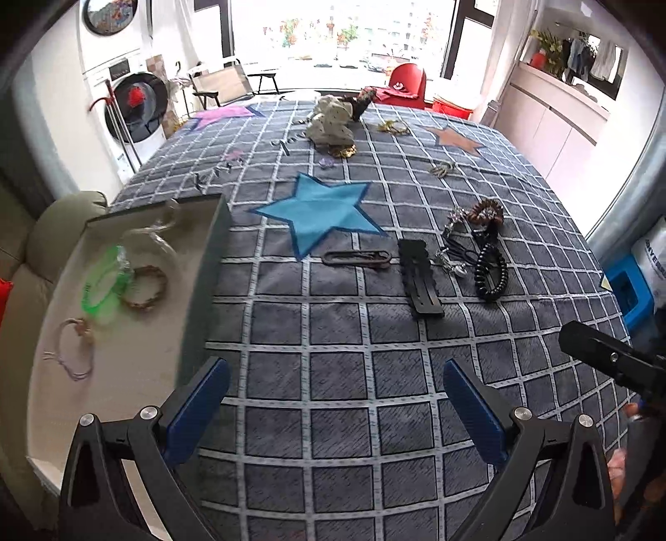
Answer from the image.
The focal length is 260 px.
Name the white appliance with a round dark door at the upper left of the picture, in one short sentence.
It is a front-loading washing machine.
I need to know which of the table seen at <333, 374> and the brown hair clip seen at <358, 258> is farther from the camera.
brown hair clip
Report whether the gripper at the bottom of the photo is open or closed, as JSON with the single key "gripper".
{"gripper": "open"}
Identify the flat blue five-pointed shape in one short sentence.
It is a blue star.
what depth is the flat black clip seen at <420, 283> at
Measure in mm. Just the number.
205
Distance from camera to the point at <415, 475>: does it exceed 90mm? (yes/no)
Yes
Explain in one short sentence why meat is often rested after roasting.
Resting lets the juices settle back into the meat so it stays moist when cut.
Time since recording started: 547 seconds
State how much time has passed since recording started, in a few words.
547 seconds.
